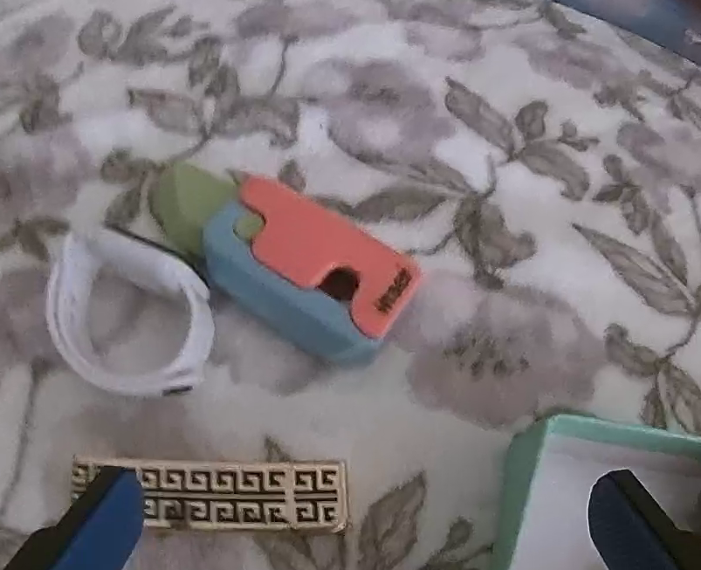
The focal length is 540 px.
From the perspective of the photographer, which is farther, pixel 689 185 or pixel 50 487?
pixel 689 185

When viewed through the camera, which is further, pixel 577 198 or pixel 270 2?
pixel 270 2

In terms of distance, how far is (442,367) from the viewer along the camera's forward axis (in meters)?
0.174

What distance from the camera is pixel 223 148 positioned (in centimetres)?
21.2

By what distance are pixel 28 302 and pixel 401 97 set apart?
180 mm

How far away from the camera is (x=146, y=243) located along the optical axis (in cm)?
15.4

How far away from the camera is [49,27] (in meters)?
0.256

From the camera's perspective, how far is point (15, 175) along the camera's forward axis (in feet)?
0.649

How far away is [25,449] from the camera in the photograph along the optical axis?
0.481ft

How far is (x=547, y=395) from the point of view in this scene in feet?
0.562

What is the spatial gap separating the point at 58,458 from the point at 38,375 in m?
0.030

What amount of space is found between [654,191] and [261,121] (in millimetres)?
185

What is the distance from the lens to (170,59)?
0.787 feet

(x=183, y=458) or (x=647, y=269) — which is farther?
(x=647, y=269)

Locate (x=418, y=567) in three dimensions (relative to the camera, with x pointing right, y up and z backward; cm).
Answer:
(2.0, -8.3, -14.2)

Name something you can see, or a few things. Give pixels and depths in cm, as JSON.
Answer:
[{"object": "patterned bar", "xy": [247, 497], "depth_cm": 13.7}]

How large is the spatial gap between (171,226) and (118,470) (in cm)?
10.2

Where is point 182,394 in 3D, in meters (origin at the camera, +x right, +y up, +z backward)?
(-0.053, -0.034, -0.162)
